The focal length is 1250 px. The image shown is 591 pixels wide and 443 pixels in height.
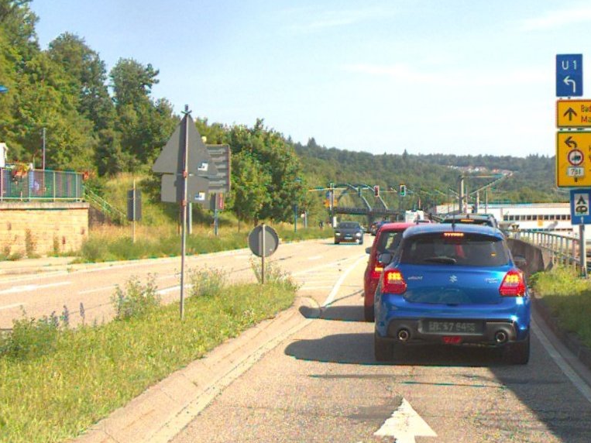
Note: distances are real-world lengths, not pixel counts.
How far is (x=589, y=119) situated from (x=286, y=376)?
656 inches

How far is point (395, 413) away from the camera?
972cm

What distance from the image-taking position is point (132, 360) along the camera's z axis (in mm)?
11148

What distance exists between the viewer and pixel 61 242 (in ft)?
140

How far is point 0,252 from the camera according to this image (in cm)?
3725

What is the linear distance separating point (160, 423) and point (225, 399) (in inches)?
54.8

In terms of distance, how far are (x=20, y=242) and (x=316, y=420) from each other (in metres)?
30.7

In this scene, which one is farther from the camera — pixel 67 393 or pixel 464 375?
pixel 464 375

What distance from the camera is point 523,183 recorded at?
27.1 metres

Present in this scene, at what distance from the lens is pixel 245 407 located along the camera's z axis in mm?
10013

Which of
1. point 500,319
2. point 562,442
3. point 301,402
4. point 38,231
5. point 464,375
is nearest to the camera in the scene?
point 562,442

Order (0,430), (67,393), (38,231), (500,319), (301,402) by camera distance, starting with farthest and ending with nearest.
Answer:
(38,231), (500,319), (301,402), (67,393), (0,430)

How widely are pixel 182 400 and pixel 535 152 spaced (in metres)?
18.3

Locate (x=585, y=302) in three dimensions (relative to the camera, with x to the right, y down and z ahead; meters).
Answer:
(4.45, 1.18, 18.94)

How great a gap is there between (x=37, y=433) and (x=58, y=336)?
4.73 m

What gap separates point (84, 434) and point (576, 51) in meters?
21.2

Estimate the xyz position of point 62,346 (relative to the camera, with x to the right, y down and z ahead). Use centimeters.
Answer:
(-222, 113, 1209)

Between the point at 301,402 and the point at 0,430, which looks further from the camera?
the point at 301,402

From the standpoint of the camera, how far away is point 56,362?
10888mm

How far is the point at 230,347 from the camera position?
13616mm

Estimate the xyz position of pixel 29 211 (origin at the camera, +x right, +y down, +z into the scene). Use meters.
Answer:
(-8.35, -0.30, 39.86)

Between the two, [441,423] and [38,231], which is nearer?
[441,423]

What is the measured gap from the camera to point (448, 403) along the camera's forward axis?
10.2 meters
